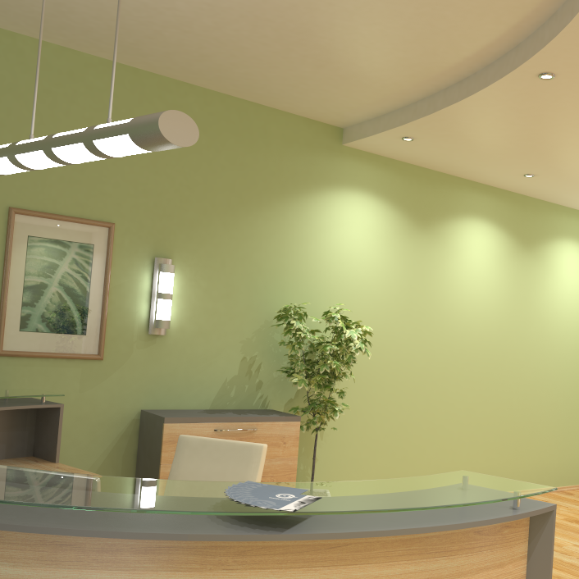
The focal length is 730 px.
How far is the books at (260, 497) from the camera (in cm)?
212.6
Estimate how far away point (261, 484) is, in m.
2.208
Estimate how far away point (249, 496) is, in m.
2.154
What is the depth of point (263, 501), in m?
2.102
